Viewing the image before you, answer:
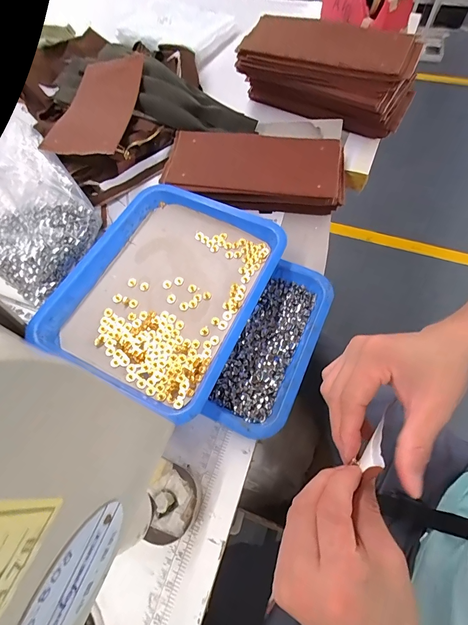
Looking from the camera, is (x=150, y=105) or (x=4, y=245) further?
(x=150, y=105)

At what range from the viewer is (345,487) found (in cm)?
22.4

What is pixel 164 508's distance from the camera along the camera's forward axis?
30.9cm

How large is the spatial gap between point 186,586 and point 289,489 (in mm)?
567

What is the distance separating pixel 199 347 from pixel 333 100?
43.8 centimetres

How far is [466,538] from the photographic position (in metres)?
0.38

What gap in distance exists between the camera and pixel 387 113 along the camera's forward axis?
19.51 inches

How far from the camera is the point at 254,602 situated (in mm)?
479

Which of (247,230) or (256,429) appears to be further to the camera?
(247,230)

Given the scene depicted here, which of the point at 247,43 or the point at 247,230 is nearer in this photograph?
the point at 247,230

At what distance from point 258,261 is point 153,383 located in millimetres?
202

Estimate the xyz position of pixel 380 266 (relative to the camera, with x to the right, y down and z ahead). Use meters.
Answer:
(0.623, -0.197, 1.399)

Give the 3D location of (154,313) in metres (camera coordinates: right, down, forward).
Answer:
(-0.098, 0.002, 0.406)

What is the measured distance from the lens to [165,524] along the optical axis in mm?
313

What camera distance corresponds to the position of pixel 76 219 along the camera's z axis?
45.6cm

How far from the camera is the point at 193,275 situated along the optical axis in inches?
16.89

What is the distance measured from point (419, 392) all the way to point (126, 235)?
1.271 ft

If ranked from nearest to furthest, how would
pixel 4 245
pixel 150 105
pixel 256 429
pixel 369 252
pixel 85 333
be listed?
1. pixel 256 429
2. pixel 85 333
3. pixel 4 245
4. pixel 150 105
5. pixel 369 252

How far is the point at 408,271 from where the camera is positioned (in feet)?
4.46

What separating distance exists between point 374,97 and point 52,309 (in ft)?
1.75

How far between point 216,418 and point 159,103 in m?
0.50

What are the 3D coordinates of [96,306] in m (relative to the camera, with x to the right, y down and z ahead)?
(-0.172, -0.007, 0.411)

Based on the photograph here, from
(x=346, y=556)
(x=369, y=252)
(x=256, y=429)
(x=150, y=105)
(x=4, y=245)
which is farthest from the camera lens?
(x=369, y=252)
